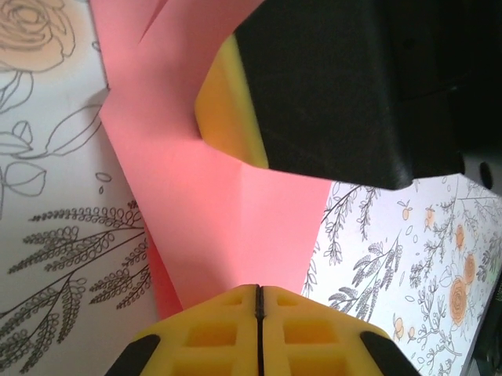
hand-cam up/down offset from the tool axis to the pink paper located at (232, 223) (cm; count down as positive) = -1
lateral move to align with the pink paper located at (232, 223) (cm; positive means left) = 1
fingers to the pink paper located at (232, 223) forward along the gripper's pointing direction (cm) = 3
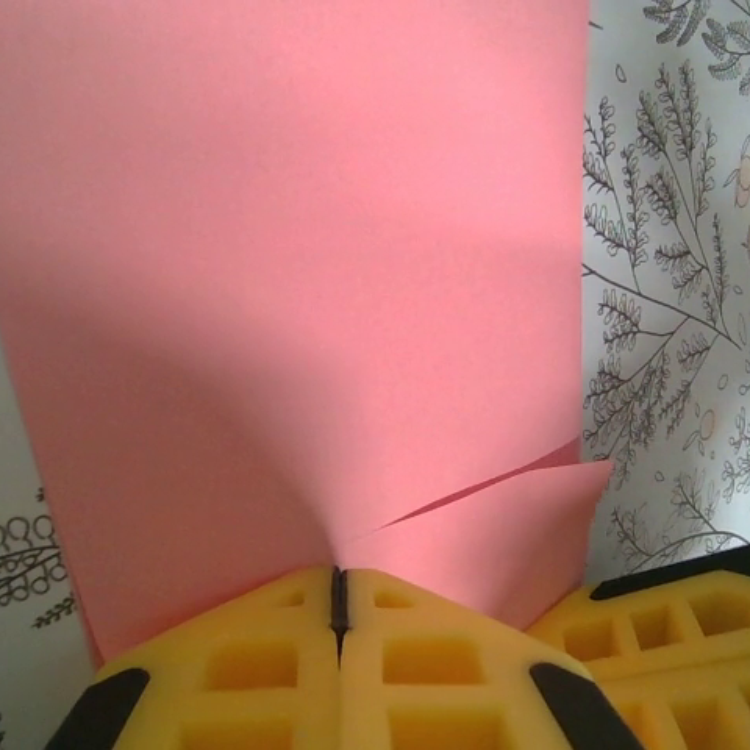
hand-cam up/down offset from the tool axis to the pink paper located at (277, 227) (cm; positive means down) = -5
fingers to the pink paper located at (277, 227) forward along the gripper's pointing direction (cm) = 1
